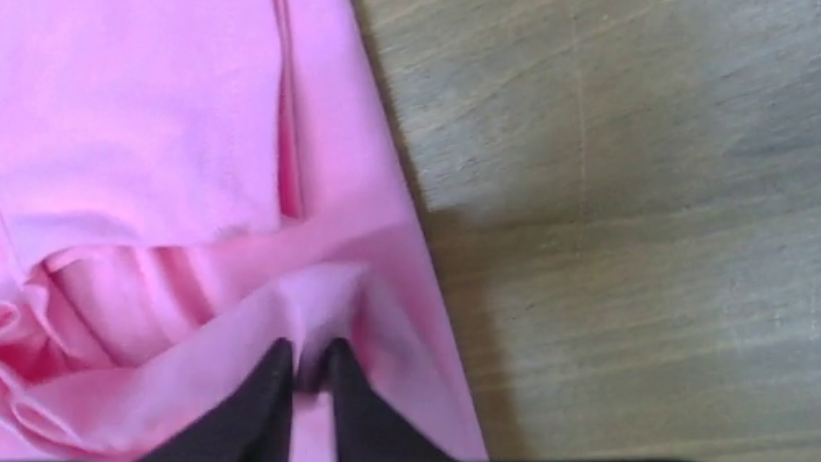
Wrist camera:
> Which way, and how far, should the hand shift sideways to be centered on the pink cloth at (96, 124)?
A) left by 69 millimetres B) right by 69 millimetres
A) left by 69 millimetres
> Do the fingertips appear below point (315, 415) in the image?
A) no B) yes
A) no
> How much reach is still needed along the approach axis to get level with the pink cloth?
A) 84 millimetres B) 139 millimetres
A) 84 millimetres
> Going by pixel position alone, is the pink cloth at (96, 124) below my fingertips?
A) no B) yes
A) no
